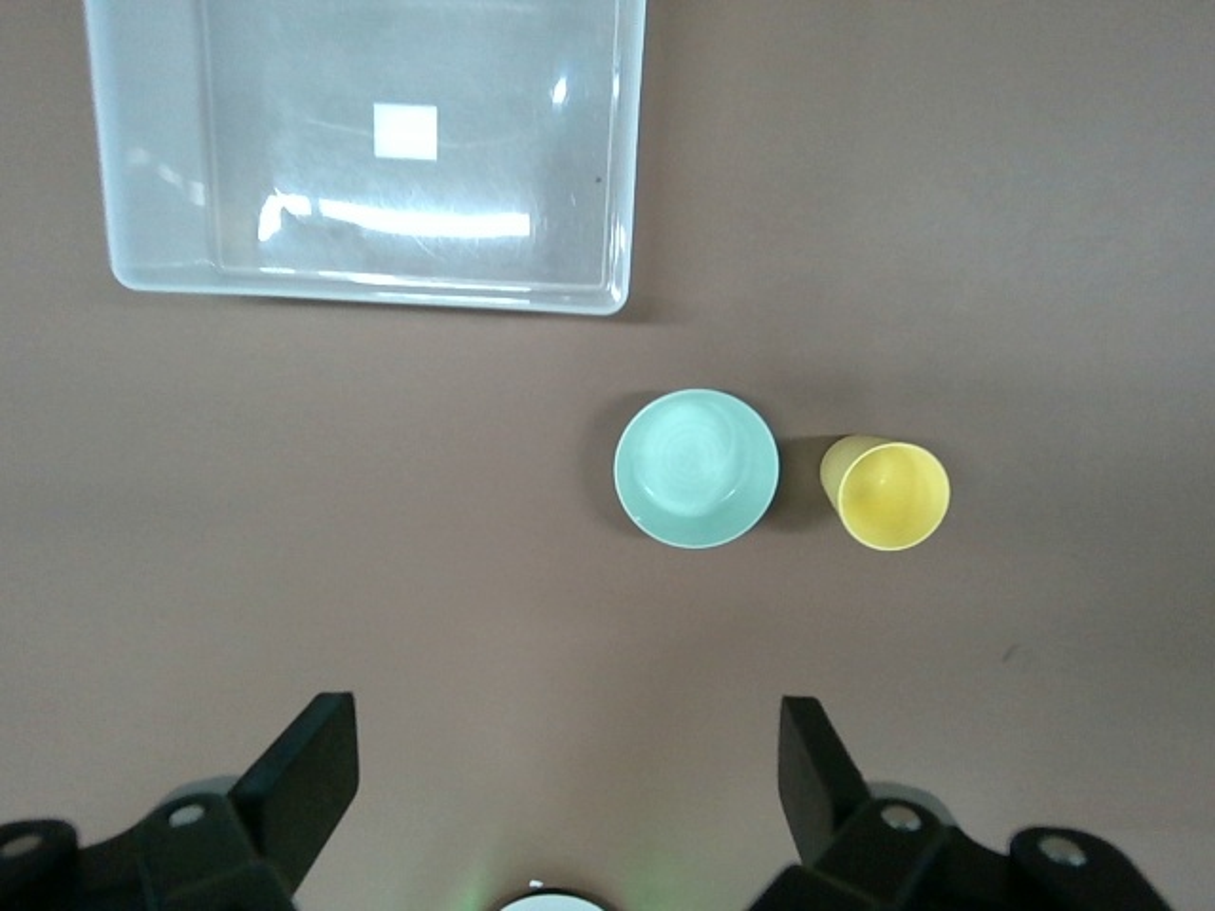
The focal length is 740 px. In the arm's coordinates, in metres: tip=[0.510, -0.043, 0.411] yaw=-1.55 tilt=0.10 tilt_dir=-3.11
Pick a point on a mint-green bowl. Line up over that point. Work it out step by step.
Mint-green bowl: at (697, 464)
Where the gripper would land: (600, 441)
Gap right in the picture: about 0.077 m
Gap up in the picture: about -0.020 m
Picture right, in the arm's axes = (cos(yaw), sin(yaw)) = (cos(-1.55), sin(-1.55)) = (0.021, -1.000)
Picture up, in the arm's axes = (-sin(yaw), cos(yaw)) = (1.000, 0.021)
Move = gap right * picture right + gap up * picture up = 0.077 * (0.021, -1.000) + (-0.020) * (1.000, 0.021) = (-0.018, -0.077) m
New position = tip + move = (0.510, -0.043) + (-0.018, -0.077) = (0.492, -0.120) m
Distance to move = sqrt((-0.018)^2 + (-0.077)^2) = 0.079 m
Lined up already (within 0.02 m)? 0.079 >= 0.02, so no
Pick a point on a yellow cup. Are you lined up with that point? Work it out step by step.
Yellow cup: at (887, 488)
Where the gripper would land: (600, 441)
Gap right in the picture: about 0.216 m
Gap up in the picture: about -0.035 m
Picture right, in the arm's axes = (cos(yaw), sin(yaw)) = (cos(-1.55), sin(-1.55)) = (0.021, -1.000)
Picture up, in the arm's axes = (-sin(yaw), cos(yaw)) = (1.000, 0.021)
Move = gap right * picture right + gap up * picture up = 0.216 * (0.021, -1.000) + (-0.035) * (1.000, 0.021) = (-0.030, -0.217) m
New position = tip + move = (0.510, -0.043) + (-0.030, -0.217) = (0.480, -0.260) m
Distance to move = sqrt((-0.030)^2 + (-0.217)^2) = 0.219 m
Lined up (within 0.02 m)? 0.219 >= 0.02, so no
